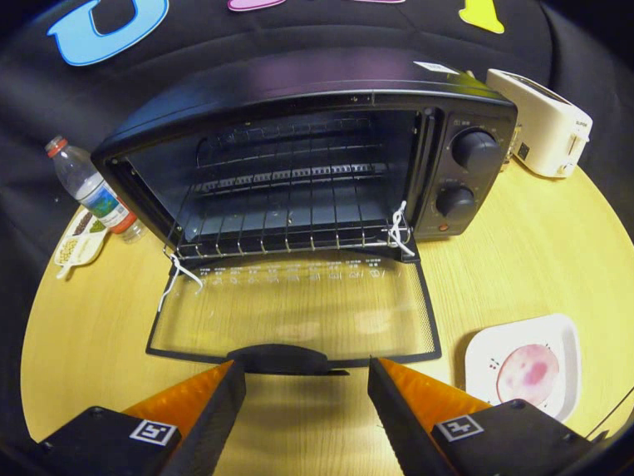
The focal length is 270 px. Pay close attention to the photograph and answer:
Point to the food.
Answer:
(527, 373)

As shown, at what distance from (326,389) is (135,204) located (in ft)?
0.85

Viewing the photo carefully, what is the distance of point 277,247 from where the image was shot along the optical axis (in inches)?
9.49

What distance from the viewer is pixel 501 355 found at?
18.4cm

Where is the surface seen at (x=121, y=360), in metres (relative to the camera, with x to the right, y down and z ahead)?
(-0.240, 0.170, 0.227)

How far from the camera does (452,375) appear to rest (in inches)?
7.65

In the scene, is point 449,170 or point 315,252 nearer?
point 449,170

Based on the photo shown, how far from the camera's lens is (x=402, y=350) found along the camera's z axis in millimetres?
220

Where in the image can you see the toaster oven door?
(292,313)

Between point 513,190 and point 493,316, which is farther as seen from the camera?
point 513,190

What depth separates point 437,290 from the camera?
253 millimetres

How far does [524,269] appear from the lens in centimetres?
24.9

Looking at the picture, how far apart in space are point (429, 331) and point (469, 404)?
156 millimetres

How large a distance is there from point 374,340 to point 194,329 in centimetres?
18.5

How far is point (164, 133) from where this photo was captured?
0.479ft

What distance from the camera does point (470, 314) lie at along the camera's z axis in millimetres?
229

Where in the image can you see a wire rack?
[284, 225]

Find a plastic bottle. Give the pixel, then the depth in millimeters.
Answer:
(93, 192), 259 millimeters

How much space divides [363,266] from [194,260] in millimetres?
184

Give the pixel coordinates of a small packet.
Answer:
(81, 238)

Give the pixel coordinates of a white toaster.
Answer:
(542,126)

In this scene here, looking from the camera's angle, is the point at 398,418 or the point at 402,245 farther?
the point at 402,245

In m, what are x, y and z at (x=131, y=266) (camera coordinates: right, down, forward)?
(-0.263, 0.044, 0.312)
